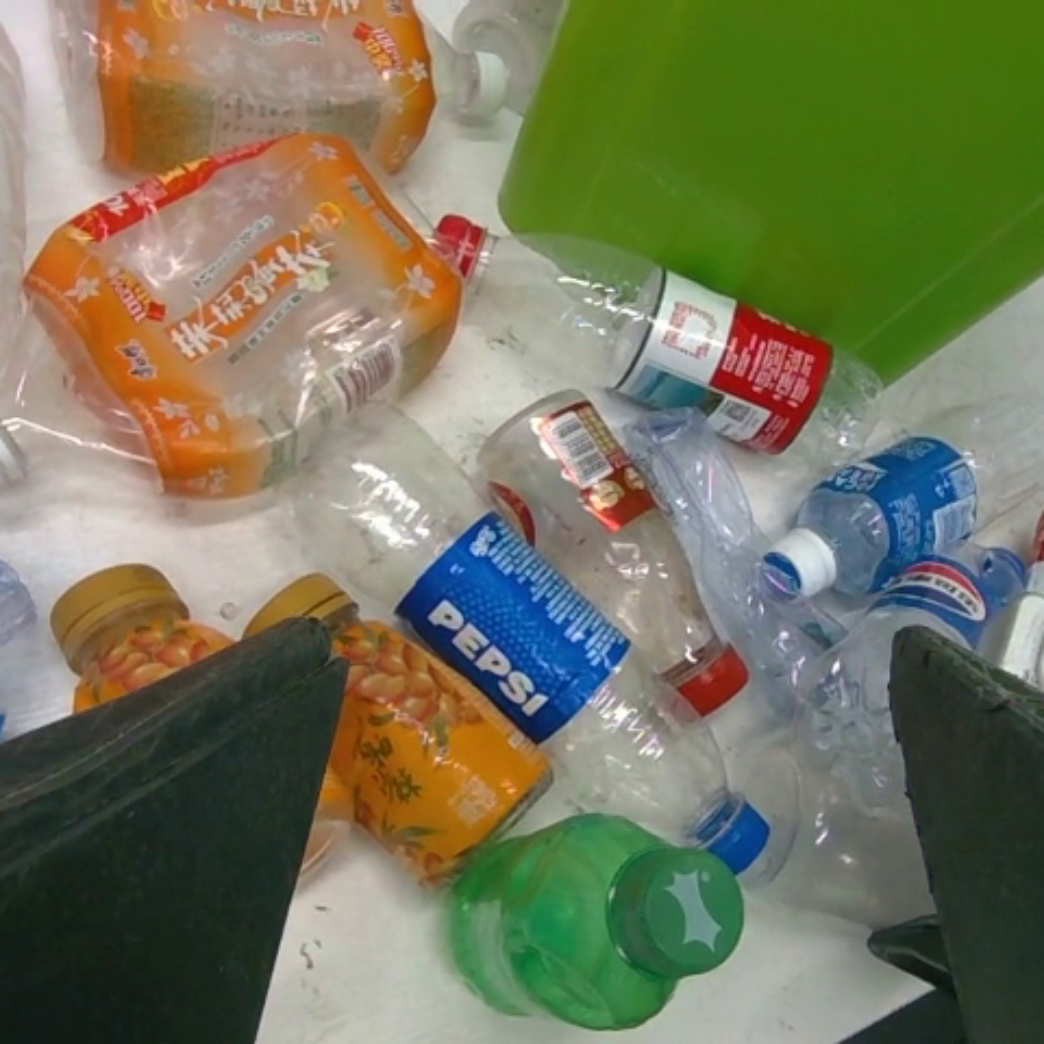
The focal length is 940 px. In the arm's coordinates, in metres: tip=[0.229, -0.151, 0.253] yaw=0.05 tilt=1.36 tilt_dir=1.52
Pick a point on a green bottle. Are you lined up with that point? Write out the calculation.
Green bottle: at (583, 925)
Going straight down, the gripper lands at: (381, 822)
Gap right in the image ≈ 0.041 m
Gap up in the image ≈ -0.035 m
Image right, in the arm's axes = (cos(yaw), sin(yaw)) = (cos(0.05), sin(0.05)) = (0.999, 0.050)
Image up, in the arm's axes = (-sin(yaw), cos(yaw)) = (-0.050, 0.999)
Move = gap right · image right + gap up · image up = 0.041 · (0.999, 0.050) + (-0.035) · (-0.050, 0.999) = (0.043, -0.033) m
New position = tip + move = (0.229, -0.151) + (0.043, -0.033) = (0.272, -0.184) m
Distance to move = √(0.043² + (-0.033)²) = 0.054 m
Lined up (within 0.02 m)? 0.054 ≥ 0.02, so no
